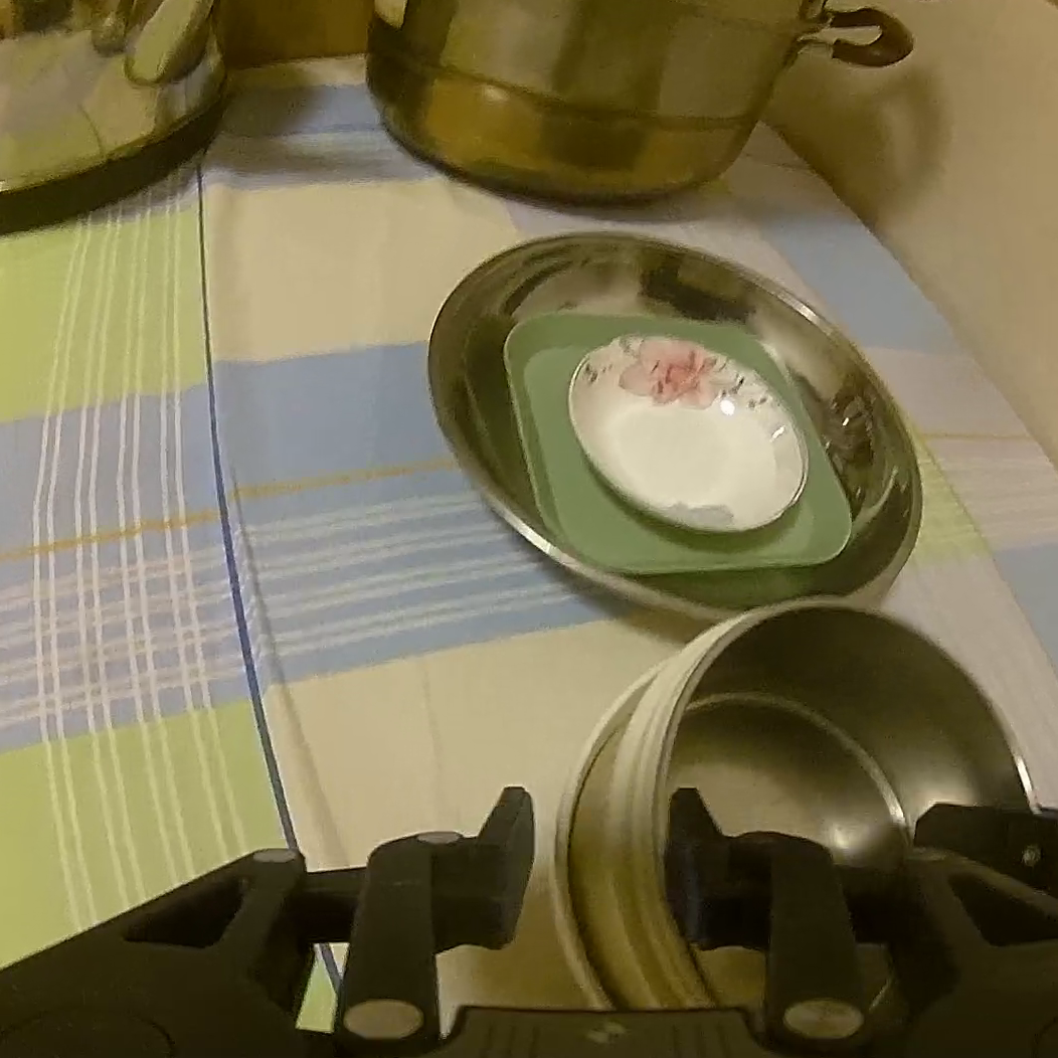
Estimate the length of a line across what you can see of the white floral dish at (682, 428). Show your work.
True size ≈ 10.5 cm
Edge pixels: (572, 377), (800, 491)
Size in pixels = √((800 − 572)² + (491 − 377)²) = 255 px
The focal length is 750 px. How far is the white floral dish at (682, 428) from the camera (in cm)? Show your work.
Distance = focal length × true size ÷ size in pixels = 750 × 10.5 ÷ 255 = 30.9 cm
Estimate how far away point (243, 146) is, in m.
0.351
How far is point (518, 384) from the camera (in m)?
0.298
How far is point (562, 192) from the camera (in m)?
0.380
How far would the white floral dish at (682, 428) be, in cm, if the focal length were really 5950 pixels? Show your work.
Distance = focal length × true size ÷ size in pixels = 5950 × 10.5 ÷ 255 = 245.0 cm
